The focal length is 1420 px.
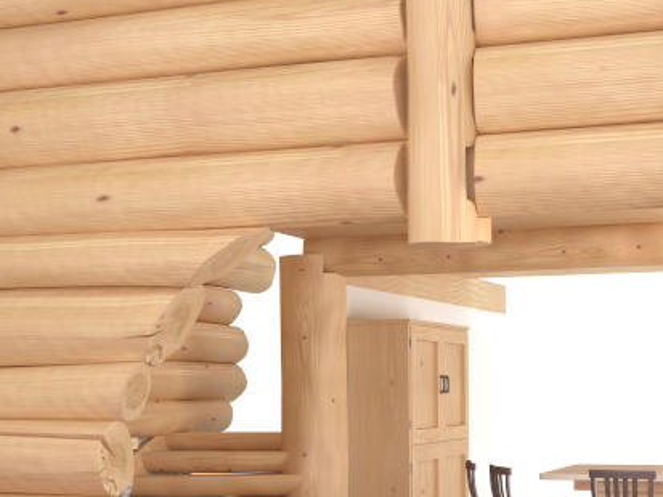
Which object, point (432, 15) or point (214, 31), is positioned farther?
point (214, 31)

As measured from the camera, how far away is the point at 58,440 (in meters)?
8.49

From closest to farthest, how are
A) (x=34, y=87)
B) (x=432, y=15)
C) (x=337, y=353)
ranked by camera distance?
1. (x=432, y=15)
2. (x=34, y=87)
3. (x=337, y=353)

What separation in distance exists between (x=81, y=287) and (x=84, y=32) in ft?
5.03

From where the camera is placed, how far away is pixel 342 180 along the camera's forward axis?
7.99 metres

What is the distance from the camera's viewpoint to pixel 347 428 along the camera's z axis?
38.4ft

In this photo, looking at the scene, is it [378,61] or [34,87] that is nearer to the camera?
[378,61]

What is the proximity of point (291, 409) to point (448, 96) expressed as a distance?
14.6ft

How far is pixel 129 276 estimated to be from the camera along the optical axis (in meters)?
8.50

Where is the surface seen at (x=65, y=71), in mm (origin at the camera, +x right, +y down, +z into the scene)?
(-1619, -1068, 8828)

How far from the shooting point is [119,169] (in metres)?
8.58

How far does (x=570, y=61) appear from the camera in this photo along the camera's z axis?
7578mm

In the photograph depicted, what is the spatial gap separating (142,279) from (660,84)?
3184mm

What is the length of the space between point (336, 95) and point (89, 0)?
1.78 metres

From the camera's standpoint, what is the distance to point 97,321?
28.1 feet

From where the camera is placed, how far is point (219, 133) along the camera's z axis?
836 cm

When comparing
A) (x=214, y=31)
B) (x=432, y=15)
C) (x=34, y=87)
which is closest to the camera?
(x=432, y=15)

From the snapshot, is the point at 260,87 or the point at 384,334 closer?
the point at 260,87

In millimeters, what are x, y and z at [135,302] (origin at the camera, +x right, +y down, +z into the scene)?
(-1172, 325, 8547)

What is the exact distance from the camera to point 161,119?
27.8ft

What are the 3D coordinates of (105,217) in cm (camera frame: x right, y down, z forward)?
(-135, -18, 856)

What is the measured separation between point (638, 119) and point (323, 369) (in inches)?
181

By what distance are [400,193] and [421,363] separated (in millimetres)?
4792
